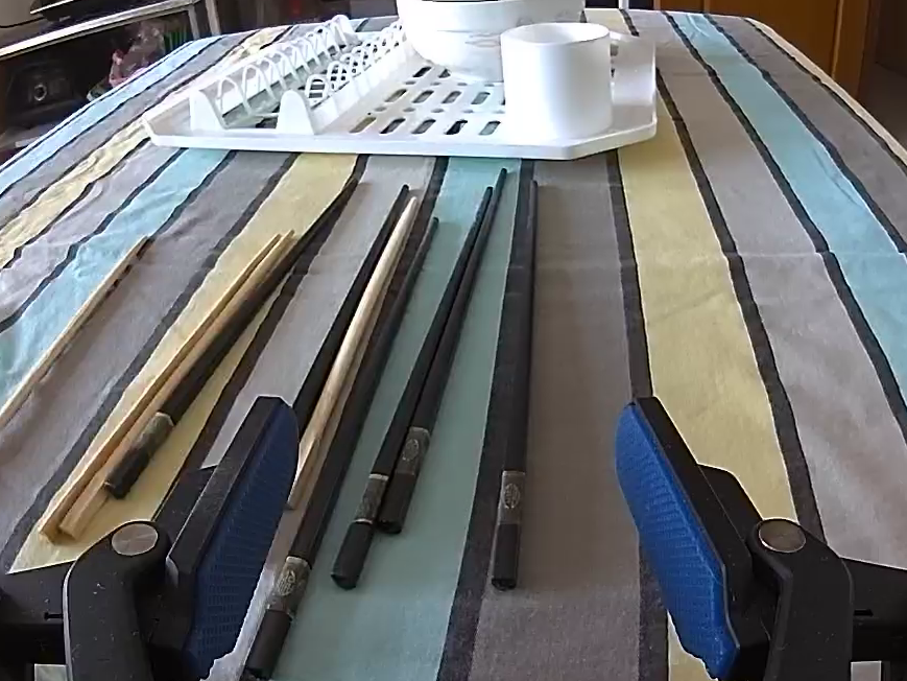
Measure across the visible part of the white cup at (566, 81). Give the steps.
Physical size ≈ 6.5 cm
Edge pixels: (505, 82), (612, 81)
Size in the image = √((612 - 505)² + (82 - 81)²) = 107 px
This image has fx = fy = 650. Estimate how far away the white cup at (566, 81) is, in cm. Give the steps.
Distance from the camera = focal length × physical size / size in the image = 650 × 6.5 / 107 = 39.5 cm
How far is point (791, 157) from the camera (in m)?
0.37
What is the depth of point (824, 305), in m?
0.25
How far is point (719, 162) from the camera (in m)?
0.37
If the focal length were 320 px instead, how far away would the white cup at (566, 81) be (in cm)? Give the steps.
Distance from the camera = focal length × physical size / size in the image = 320 × 6.5 / 107 = 19.4 cm
